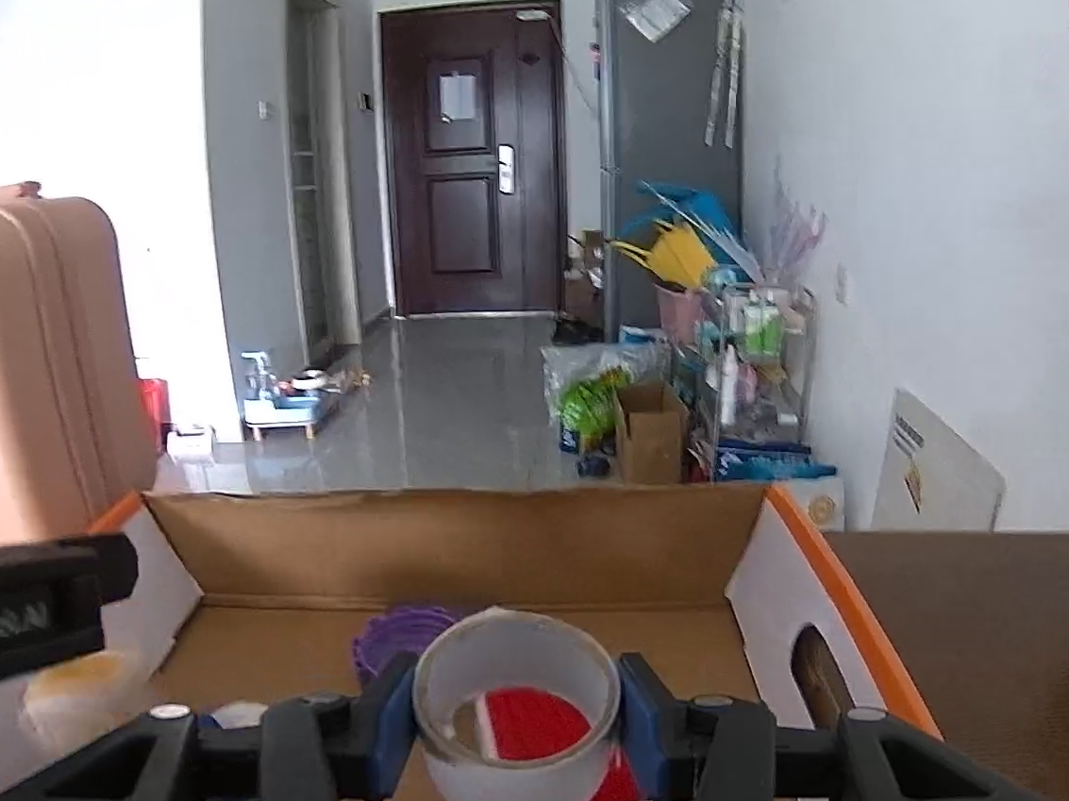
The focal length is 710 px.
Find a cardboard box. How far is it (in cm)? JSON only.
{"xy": [650, 415], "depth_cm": 202.1}
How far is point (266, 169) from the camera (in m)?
2.68
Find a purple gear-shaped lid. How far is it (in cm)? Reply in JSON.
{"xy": [404, 628], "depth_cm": 30.0}
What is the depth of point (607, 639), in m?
0.33
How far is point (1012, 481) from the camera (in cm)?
81.5
